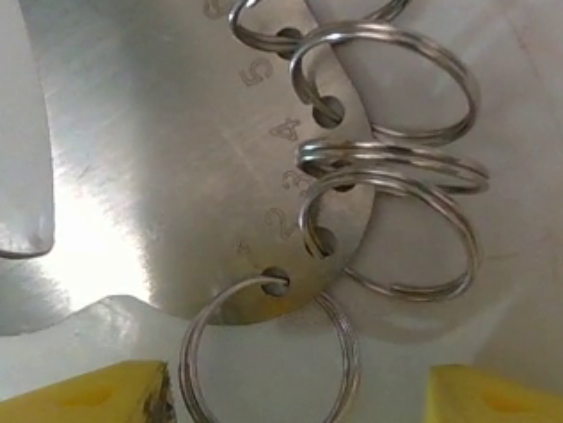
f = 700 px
Q1. Is pixel (274, 399) at less than 6 cm from the camera? Reply YES or NO.
A1. NO

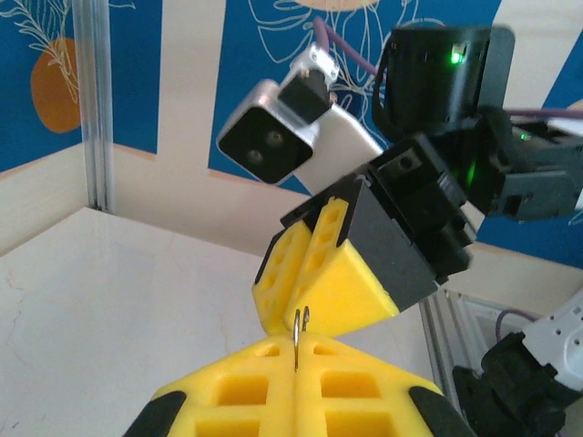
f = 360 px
Q2. Is pixel (505, 136) at less than 40 cm from the camera? Reply YES or NO.
A2. YES

